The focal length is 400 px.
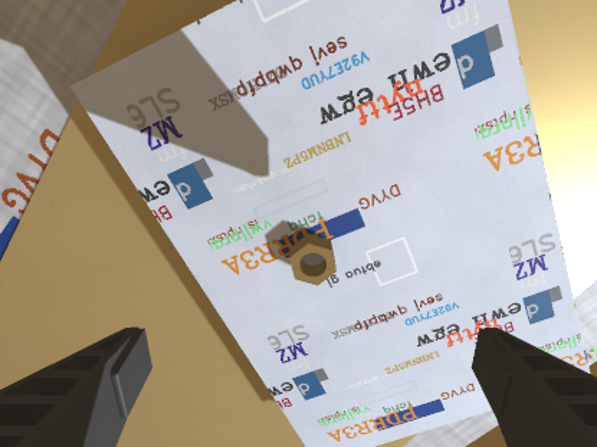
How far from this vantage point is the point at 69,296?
20.1 centimetres

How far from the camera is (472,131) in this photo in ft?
0.45

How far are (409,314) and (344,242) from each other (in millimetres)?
44

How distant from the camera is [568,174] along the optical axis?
16.9cm

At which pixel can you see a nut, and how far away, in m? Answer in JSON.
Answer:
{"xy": [312, 270], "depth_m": 0.155}

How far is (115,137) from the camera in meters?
0.14

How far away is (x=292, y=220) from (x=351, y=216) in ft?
0.07

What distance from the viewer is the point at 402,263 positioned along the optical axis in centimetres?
15.8

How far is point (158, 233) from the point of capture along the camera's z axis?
0.19m

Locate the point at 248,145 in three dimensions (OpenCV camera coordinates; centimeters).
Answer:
(-1.7, -2.7, 14.0)

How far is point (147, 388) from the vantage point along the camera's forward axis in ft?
0.74

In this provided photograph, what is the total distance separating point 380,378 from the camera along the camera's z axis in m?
0.18

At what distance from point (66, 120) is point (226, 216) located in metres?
0.08

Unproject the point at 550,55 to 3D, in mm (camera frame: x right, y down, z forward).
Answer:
(98, -65, 150)

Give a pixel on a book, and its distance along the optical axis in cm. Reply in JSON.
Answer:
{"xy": [364, 164], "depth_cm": 14.2}

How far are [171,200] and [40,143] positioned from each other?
0.07 metres
